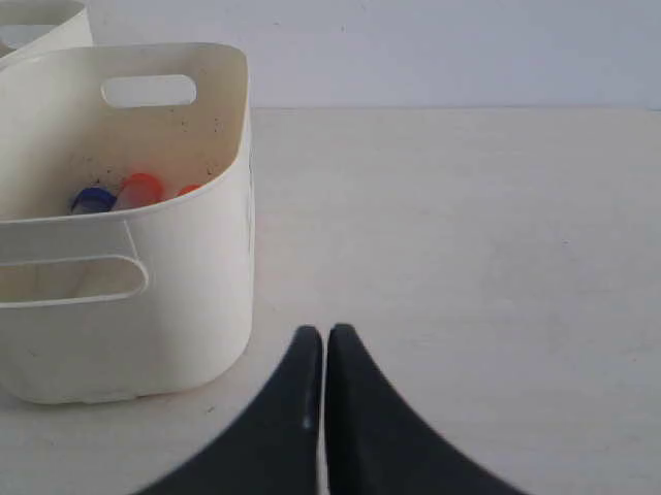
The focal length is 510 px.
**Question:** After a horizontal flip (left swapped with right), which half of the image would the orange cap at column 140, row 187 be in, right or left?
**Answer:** right

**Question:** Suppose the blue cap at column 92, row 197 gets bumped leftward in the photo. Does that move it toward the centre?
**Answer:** no

